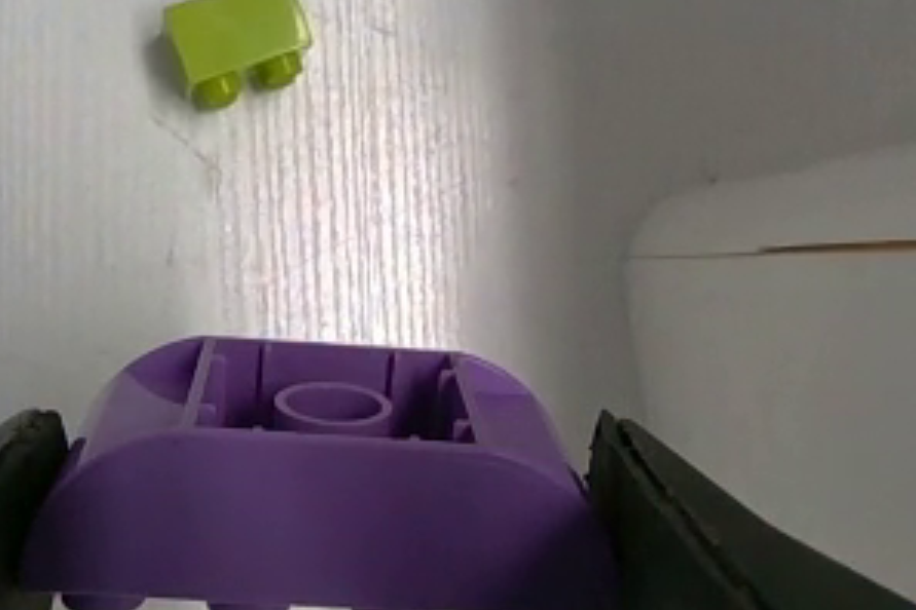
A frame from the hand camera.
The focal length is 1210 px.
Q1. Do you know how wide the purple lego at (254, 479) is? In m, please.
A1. 0.053

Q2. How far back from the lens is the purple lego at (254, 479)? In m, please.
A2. 0.120

